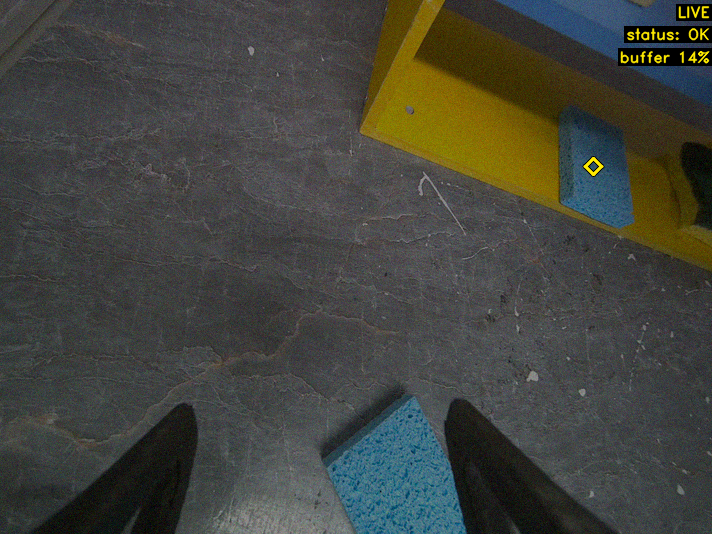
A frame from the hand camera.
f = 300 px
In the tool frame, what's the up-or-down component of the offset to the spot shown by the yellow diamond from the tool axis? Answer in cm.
Looks like 2.3 cm up.
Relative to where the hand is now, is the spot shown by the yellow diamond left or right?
I'd say right.
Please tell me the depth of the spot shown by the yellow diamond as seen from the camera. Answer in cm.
Approximately 31.6 cm.
